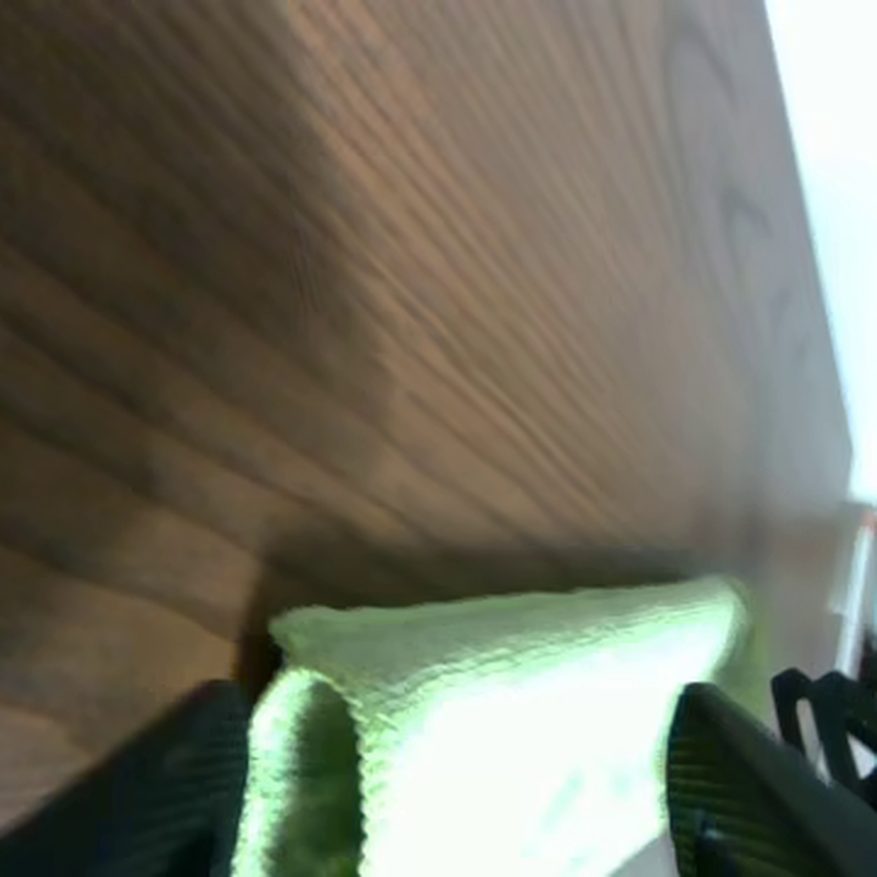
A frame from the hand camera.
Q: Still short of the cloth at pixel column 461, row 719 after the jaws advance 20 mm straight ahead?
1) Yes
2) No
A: 1) Yes
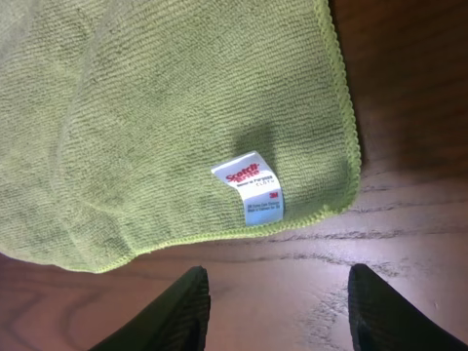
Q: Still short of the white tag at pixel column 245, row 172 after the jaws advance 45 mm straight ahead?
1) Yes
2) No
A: 1) Yes
